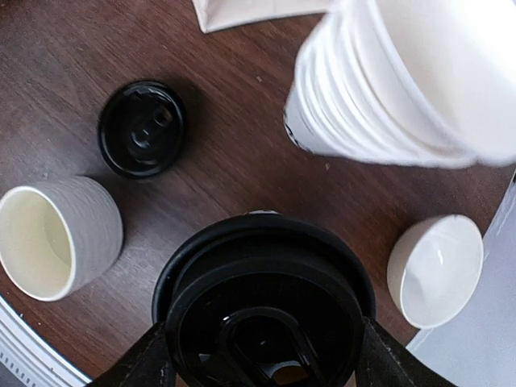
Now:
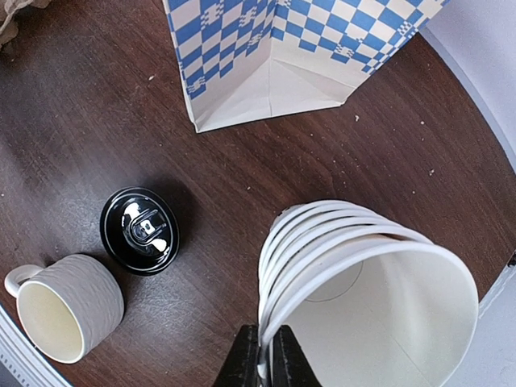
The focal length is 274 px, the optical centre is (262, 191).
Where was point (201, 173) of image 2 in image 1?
[209, 68]
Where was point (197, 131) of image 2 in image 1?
[204, 30]
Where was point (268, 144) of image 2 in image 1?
[275, 40]
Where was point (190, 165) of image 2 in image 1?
[197, 62]
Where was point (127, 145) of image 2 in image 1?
[129, 52]
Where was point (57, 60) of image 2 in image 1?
out of view
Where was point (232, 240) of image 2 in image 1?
[246, 133]
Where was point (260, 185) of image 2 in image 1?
[270, 76]
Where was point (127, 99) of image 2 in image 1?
[129, 13]
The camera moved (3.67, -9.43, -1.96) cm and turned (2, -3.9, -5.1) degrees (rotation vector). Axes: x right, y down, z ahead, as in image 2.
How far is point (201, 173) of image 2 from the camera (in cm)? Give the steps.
In image 1: (209, 68)
Lens distortion: too large to triangulate
Estimated depth: about 26.8 cm
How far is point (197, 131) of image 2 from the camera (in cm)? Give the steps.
In image 1: (204, 30)
Lens distortion: too large to triangulate
Estimated depth: about 26.0 cm
